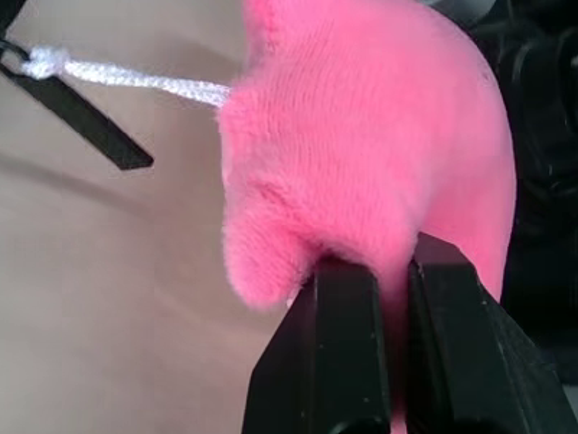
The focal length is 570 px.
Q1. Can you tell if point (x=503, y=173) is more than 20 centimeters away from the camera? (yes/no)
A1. No

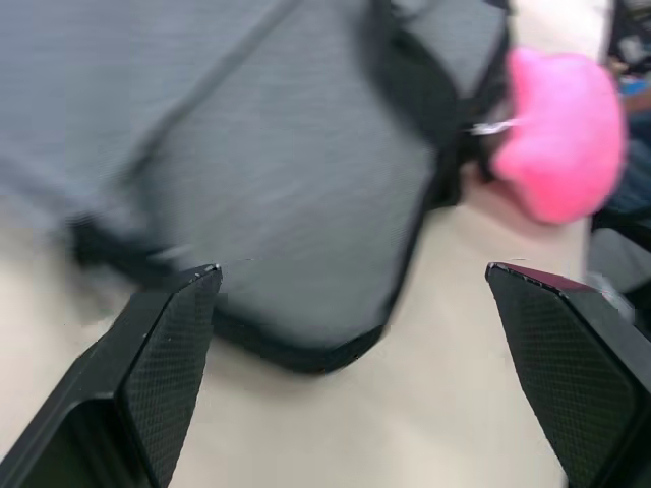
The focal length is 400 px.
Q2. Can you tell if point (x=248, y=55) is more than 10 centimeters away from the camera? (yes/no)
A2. Yes

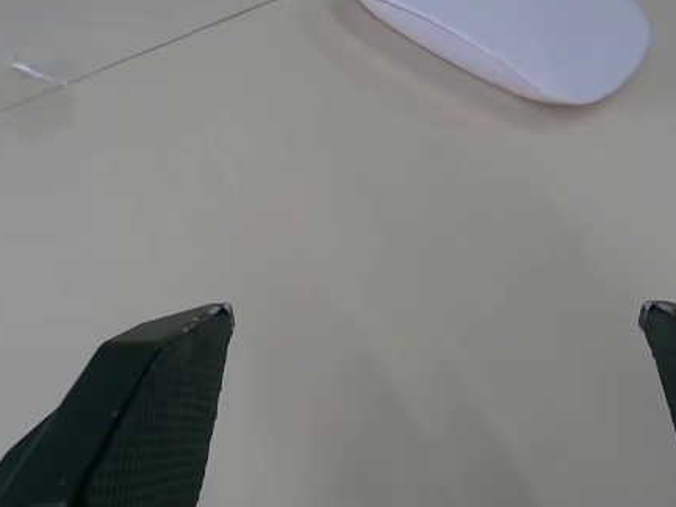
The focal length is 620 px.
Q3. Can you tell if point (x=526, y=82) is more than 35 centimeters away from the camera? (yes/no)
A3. No

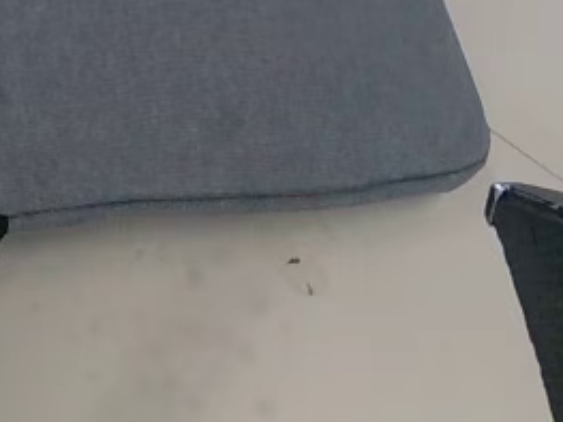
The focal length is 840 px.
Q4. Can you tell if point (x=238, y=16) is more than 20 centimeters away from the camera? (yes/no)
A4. Yes

